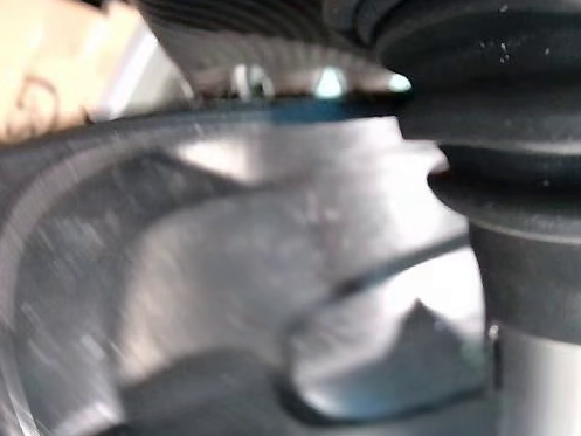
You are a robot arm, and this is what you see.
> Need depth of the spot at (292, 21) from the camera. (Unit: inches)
3.7 inches
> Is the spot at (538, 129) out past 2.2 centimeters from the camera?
Yep
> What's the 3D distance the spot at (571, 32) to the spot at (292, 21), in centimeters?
6.3 centimeters
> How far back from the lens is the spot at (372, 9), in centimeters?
6.8 centimeters
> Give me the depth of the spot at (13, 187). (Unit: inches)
5.1 inches
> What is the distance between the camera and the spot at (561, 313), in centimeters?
6.4 centimeters
